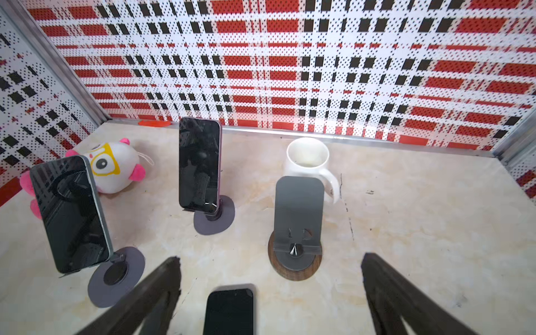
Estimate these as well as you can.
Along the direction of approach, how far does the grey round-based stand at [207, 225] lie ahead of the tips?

21.6 centimetres

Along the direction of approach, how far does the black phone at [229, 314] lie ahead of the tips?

8.8 centimetres

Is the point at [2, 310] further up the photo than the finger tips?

no

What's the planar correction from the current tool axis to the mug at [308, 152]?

right: 8.2 centimetres / down: 7.2 centimetres

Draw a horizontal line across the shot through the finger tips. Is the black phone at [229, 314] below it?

yes

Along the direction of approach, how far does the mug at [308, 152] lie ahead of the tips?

30.2 centimetres

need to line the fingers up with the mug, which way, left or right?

right

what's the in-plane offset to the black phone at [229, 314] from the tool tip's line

left: 5.8 centimetres / down: 21.5 centimetres

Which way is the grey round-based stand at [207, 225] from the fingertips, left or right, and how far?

left: 12.1 centimetres

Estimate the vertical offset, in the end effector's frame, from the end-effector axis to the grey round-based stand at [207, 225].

down: 17.7 centimetres

